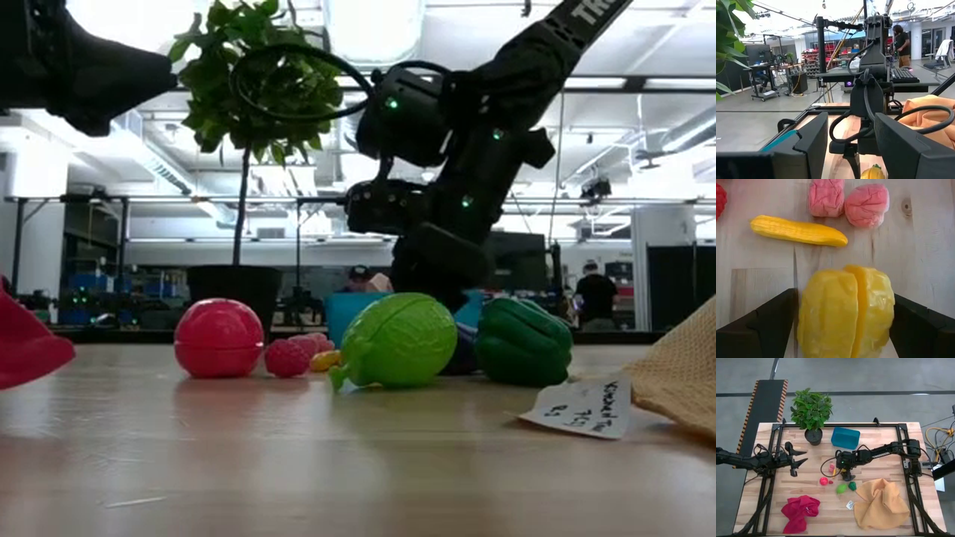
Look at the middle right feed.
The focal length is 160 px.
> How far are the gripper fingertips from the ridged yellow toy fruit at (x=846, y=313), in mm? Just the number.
34
